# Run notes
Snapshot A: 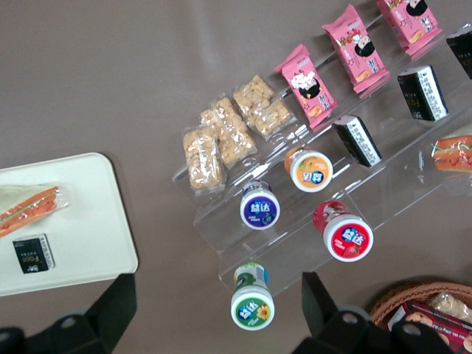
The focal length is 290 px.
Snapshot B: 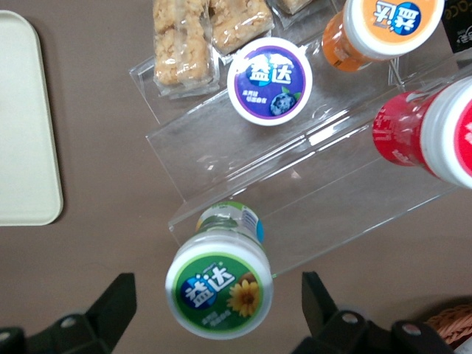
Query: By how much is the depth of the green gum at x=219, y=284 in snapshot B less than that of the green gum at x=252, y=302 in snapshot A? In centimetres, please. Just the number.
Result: 21.1
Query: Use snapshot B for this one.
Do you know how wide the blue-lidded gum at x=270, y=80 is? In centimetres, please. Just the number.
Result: 5.4
